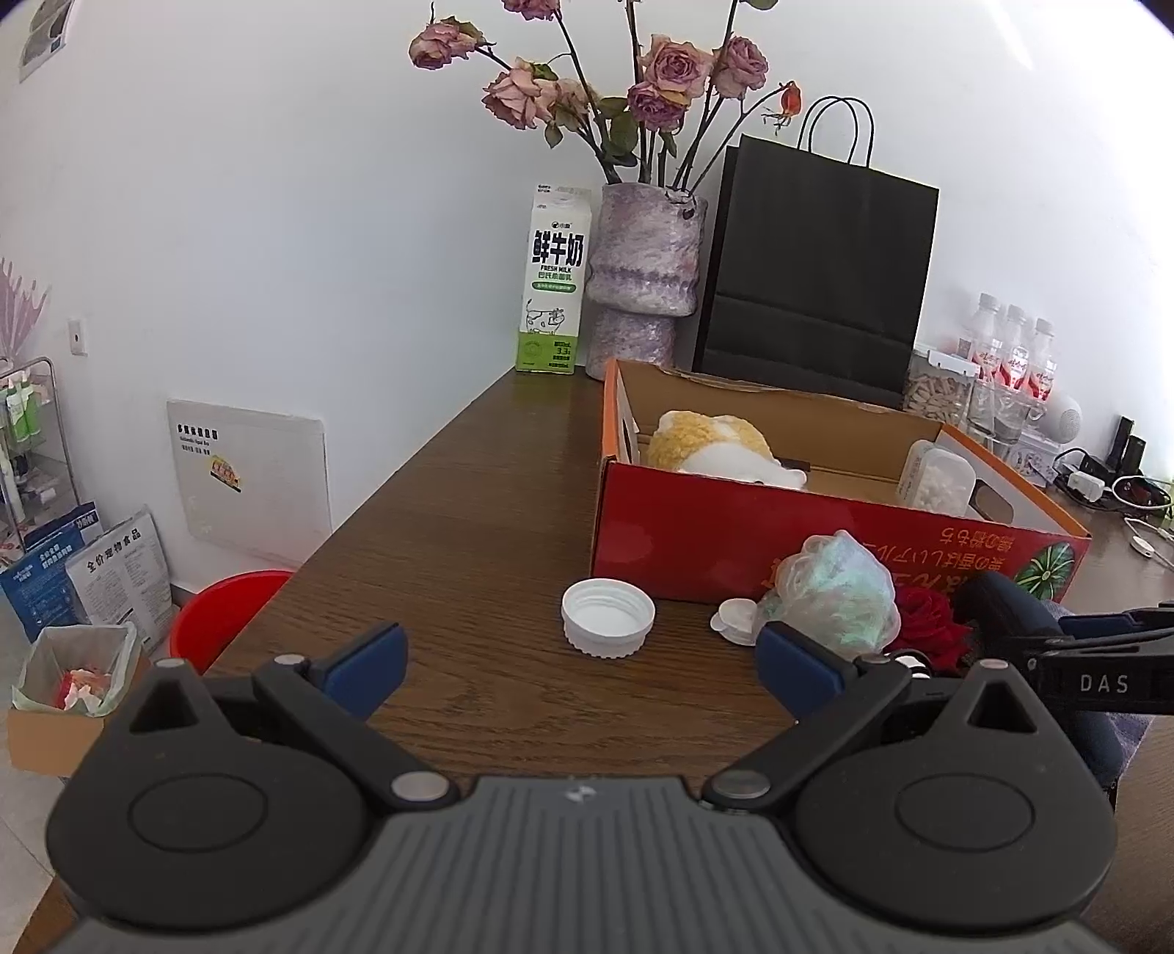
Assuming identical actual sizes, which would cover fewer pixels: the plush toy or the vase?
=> the vase
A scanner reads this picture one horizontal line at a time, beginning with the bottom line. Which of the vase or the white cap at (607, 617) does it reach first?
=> the white cap
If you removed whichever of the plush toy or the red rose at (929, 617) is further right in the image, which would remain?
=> the plush toy
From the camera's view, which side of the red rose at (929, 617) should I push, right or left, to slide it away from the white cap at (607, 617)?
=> left
